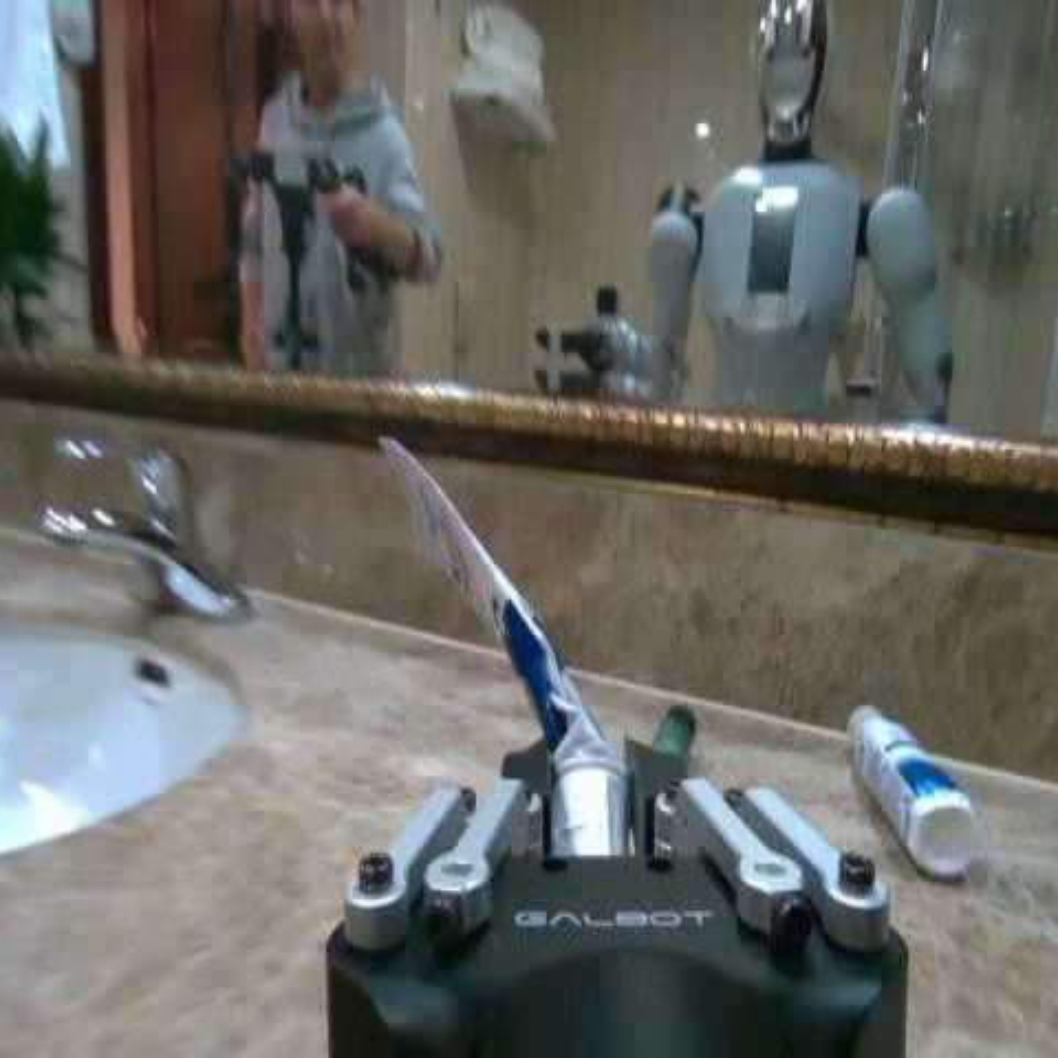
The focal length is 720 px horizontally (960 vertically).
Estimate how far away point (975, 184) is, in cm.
245.8
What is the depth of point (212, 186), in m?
2.306
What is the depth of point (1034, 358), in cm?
239.3
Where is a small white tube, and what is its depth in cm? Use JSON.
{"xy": [931, 816], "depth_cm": 38.9}
